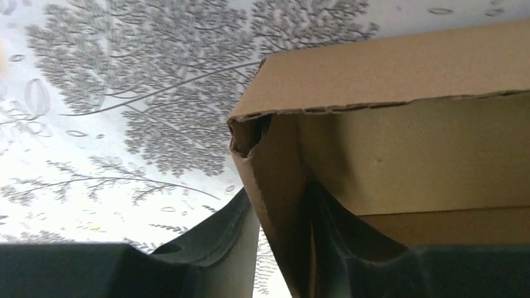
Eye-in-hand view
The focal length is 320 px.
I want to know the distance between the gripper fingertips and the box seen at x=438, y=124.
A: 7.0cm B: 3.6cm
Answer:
A
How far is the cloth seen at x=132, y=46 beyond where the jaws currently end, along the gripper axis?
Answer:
1.9cm
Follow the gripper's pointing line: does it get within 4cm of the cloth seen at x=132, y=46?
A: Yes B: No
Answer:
B
